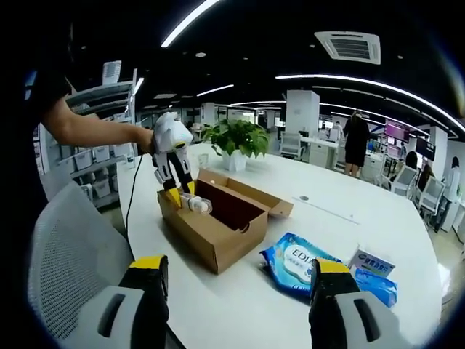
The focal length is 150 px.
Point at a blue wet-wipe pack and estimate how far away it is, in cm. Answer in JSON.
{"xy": [289, 257], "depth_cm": 27.8}
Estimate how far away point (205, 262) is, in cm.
28.4
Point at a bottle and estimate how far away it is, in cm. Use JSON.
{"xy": [196, 203], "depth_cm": 28.7}
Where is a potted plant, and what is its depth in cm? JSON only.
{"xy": [240, 138], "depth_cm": 78.1}
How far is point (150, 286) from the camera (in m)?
0.062
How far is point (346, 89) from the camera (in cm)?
342.3
